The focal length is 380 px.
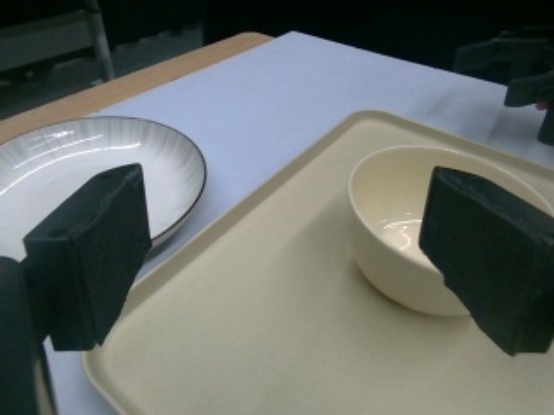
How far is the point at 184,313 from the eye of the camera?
0.749 ft

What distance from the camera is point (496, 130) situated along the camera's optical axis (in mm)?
439

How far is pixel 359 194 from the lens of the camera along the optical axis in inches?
10.47

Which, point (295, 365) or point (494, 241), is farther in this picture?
point (295, 365)

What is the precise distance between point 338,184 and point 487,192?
0.25 meters

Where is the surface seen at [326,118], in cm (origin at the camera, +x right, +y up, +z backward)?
(5.6, 10.2, -43.3)

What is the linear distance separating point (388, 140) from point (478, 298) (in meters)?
0.34

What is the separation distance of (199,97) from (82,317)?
414mm

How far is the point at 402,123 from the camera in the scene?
0.42 meters

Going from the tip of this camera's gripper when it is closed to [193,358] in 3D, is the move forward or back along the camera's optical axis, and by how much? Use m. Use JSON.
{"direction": "forward", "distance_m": 0.100}

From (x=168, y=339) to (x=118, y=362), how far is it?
0.03 m

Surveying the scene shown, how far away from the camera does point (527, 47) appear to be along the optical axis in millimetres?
373

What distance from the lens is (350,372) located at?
210mm

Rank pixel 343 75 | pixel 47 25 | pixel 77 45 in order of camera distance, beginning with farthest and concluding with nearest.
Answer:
pixel 77 45 → pixel 47 25 → pixel 343 75

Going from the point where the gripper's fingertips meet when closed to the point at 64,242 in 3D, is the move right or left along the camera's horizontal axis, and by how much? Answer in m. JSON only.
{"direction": "left", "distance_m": 0.038}

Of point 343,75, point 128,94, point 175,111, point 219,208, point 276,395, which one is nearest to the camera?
point 276,395

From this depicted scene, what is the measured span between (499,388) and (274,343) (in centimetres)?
12.5

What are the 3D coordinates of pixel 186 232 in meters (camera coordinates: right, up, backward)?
(-0.069, -0.019, -0.282)

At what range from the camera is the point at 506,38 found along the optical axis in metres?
0.38

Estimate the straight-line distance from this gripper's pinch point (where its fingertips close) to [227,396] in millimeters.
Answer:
137

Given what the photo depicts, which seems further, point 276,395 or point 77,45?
point 77,45

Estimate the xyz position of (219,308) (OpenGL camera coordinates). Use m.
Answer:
(-0.036, -0.063, -0.233)

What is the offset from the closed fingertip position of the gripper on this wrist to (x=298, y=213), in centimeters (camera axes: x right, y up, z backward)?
(1.7, -0.9, -19.7)

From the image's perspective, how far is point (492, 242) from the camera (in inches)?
3.16

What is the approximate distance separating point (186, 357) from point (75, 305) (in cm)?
15.3

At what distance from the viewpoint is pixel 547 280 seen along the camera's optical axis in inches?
2.77

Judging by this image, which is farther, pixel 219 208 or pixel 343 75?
pixel 343 75
